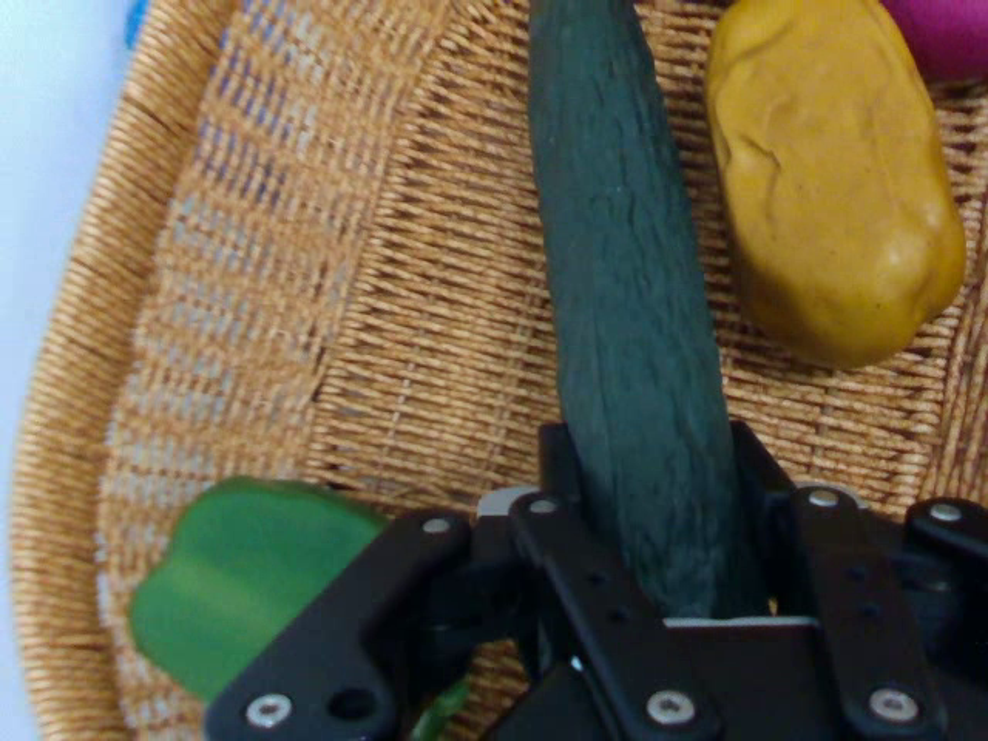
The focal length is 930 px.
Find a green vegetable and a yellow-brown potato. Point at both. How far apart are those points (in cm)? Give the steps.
Green vegetable: pixel (249, 581), depth ≈ 22.2 cm
Yellow-brown potato: pixel (834, 169), depth ≈ 20.4 cm
Offset across the image ≈ 16.1 cm
Depth offset = 22.2 - 20.4 = 1.8 cm
Straight-line distance = √(offset across the image² + depth offset²) = √(16.1² + 1.8²) = 16.2 cm
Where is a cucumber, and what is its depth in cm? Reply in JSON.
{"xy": [625, 292], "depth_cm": 17.9}
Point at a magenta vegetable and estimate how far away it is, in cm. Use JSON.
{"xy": [942, 33], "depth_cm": 22.0}
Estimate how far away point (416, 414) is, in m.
0.283
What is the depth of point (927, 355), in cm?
24.1
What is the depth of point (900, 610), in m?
0.111
